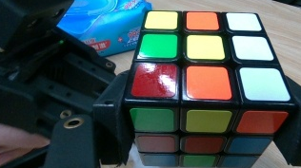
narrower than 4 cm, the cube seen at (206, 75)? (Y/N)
N
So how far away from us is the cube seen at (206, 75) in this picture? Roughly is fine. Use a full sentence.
Along the camera's viewing axis, the cube seen at (206, 75) is 3 in out.
